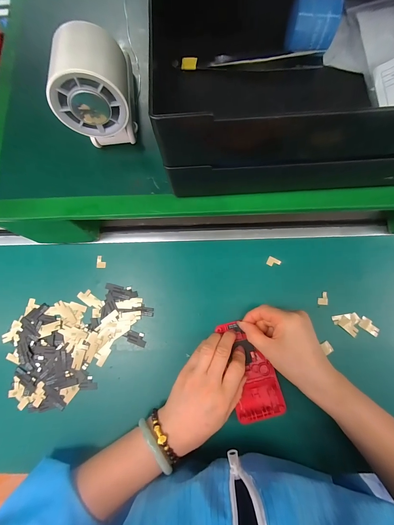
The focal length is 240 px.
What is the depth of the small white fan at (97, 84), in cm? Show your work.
Opposite edges: (95, 24), (95, 146)
True size ~ 11.3 cm
Apparent size = 146 - 24 = 122 px
Depth = focal length * true size / apparent size = 240 * 11.3 / 122 = 22.2 cm
